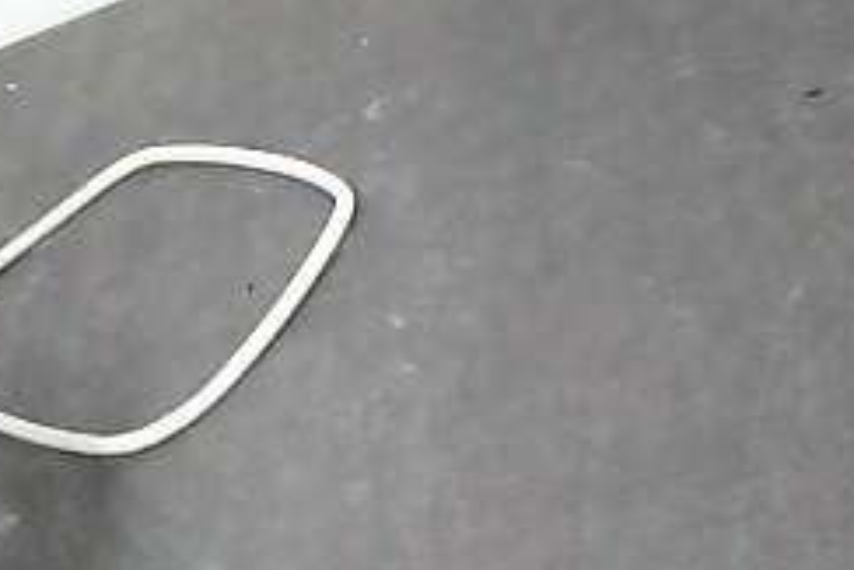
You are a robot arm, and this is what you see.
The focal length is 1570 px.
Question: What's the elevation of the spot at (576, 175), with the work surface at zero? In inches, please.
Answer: Its height is 0.0 inches.

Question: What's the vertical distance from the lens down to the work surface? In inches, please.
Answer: It's 14.4 inches up.

